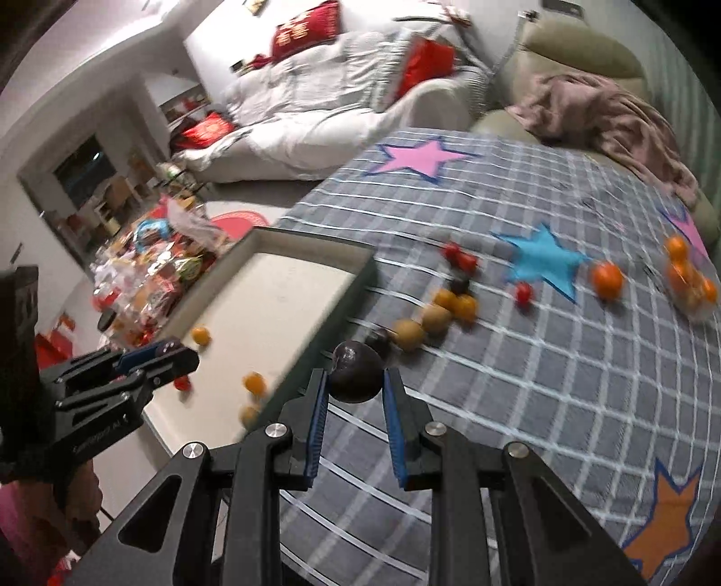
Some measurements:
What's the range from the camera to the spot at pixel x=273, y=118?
The depth is 162.0 centimeters.
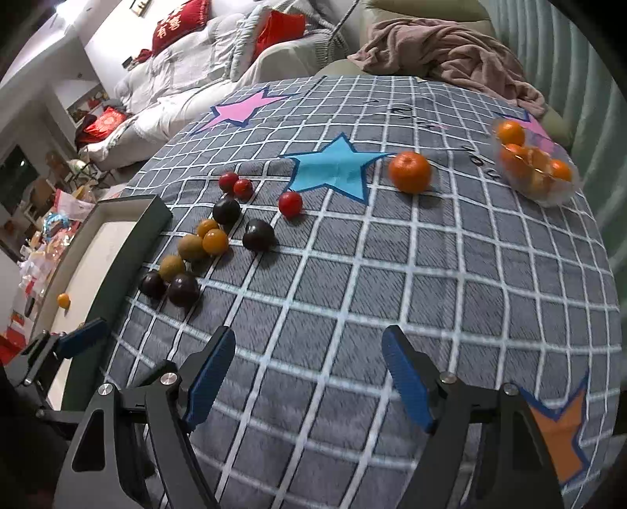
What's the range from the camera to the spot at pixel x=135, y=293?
The depth is 20.2 centimeters.
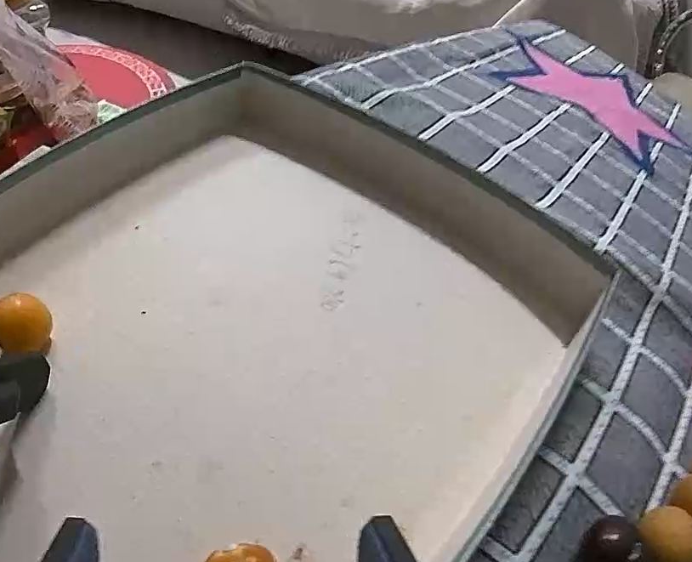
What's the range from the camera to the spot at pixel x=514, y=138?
The depth is 32.5 centimeters.
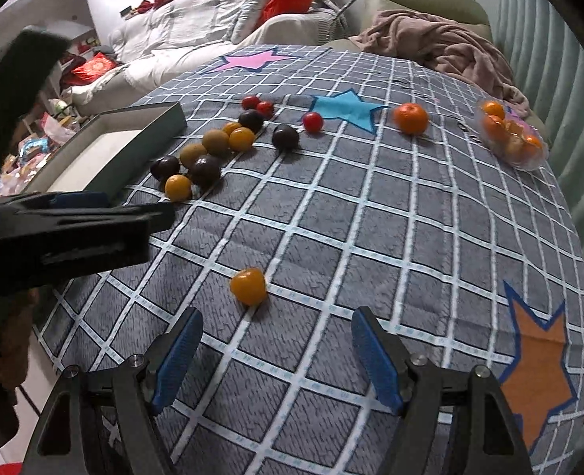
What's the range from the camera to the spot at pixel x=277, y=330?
The depth is 12.4 centimeters.
